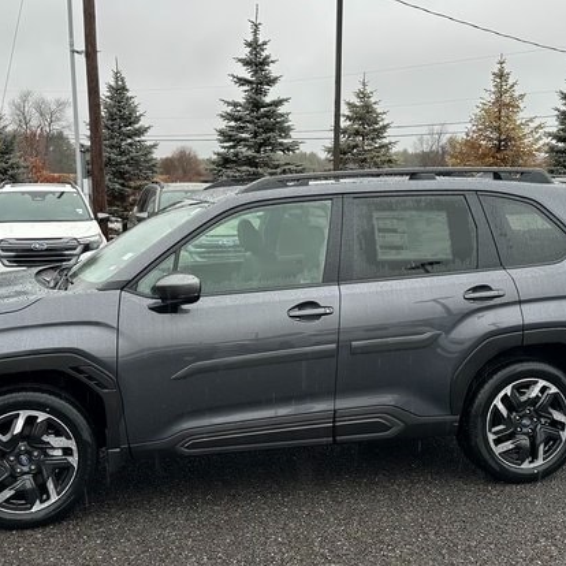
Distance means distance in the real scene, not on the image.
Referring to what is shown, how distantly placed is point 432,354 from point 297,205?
108 cm

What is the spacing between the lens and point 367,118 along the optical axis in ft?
94.0

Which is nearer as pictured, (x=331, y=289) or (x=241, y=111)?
(x=331, y=289)

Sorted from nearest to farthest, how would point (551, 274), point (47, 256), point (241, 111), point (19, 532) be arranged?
point (19, 532), point (551, 274), point (47, 256), point (241, 111)

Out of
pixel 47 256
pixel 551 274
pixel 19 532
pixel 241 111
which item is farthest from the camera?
pixel 241 111

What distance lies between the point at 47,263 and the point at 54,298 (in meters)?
5.62

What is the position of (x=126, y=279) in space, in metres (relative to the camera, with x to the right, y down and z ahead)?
(-0.80, -0.02, 3.27)

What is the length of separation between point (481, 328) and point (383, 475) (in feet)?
3.40

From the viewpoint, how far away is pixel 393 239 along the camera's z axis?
11.9 feet

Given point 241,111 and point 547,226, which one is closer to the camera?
point 547,226

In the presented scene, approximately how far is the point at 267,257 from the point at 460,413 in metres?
1.37

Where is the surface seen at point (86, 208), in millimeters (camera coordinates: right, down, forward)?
(-3070, -1166, 9929)

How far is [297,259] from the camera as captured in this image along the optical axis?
348 centimetres

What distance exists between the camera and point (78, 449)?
314 centimetres

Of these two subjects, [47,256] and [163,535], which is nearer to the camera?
[163,535]

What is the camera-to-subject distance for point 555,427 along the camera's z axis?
3769mm

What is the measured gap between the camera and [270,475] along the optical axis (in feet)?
12.4

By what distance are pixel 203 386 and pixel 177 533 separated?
722mm

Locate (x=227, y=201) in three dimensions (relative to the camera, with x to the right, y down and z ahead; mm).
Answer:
(-302, -441, 3493)

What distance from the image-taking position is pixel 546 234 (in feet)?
12.7

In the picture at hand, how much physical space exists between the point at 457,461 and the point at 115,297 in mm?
2335

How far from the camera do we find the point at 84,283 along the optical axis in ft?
11.3

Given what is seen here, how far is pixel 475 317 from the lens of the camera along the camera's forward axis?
11.7ft
